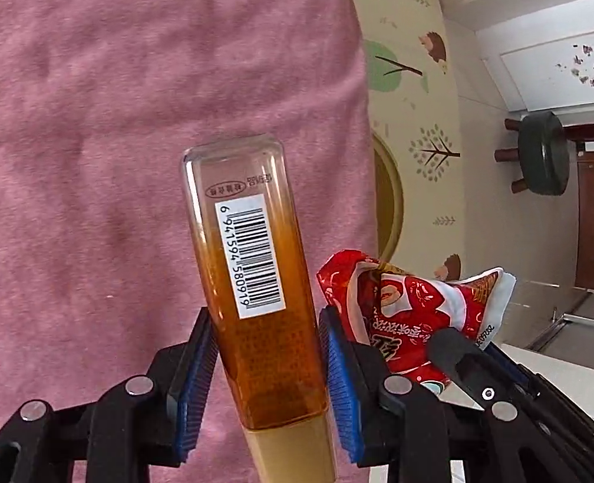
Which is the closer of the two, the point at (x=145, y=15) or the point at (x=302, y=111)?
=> the point at (x=145, y=15)
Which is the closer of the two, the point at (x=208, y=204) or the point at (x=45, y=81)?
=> the point at (x=208, y=204)
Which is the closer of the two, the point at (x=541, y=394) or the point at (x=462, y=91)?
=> the point at (x=541, y=394)
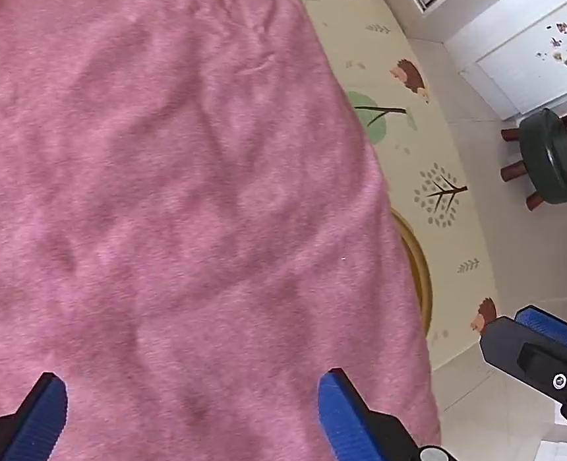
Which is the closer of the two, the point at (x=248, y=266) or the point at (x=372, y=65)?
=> the point at (x=248, y=266)
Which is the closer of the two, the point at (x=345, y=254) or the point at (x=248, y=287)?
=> the point at (x=248, y=287)
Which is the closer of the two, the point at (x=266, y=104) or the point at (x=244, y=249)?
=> the point at (x=244, y=249)
